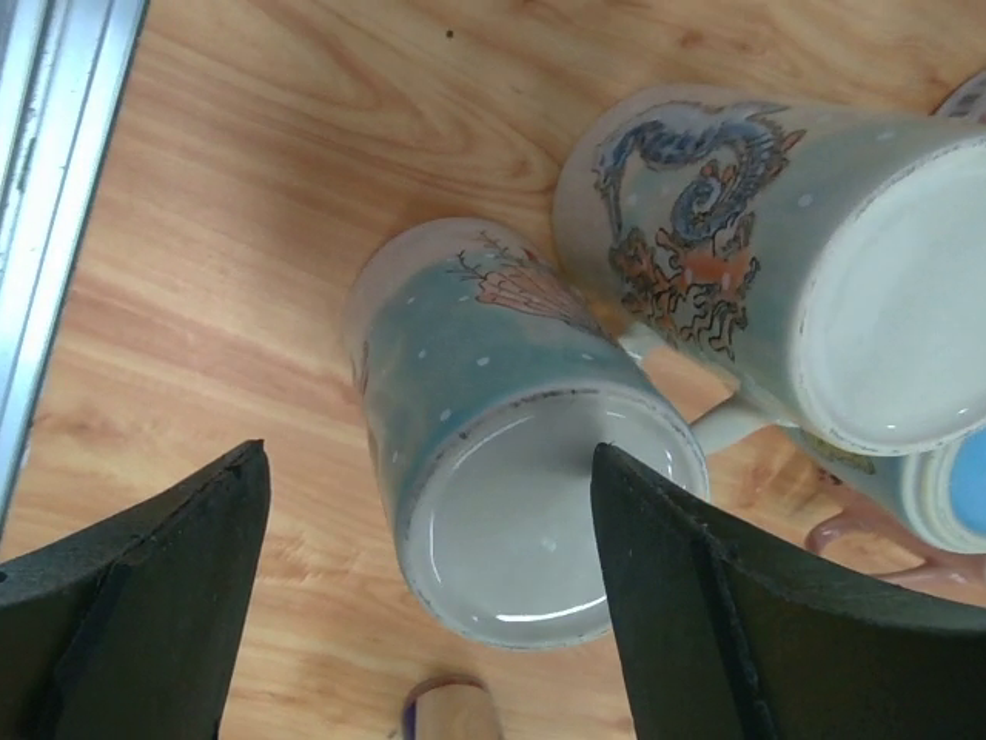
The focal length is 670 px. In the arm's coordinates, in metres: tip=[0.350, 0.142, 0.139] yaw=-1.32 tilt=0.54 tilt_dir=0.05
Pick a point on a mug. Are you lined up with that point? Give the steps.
Mug: pixel (496, 381)
Spot straight below the gripper: (427, 454)
Gap right in the image ≈ 0.016 m
Gap up in the image ≈ 0.017 m
Image right, in the arm's axes = (cos(yaw), sin(yaw)) = (cos(-1.32), sin(-1.32)) = (0.248, -0.969)
Image up, in the arm's axes = (-sin(yaw), cos(yaw)) = (0.969, 0.248)
Move = gap right × image right + gap up × image up = 0.016 × (0.248, -0.969) + 0.017 × (0.969, 0.248) = (0.020, -0.011) m
Target = tip + move = (0.350, 0.142) + (0.020, -0.011) = (0.370, 0.131) m
Distance to move = √(0.020² + (-0.011)²) = 0.023 m
Lined up (within 0.02 m)? 0.023 ≥ 0.02, so no
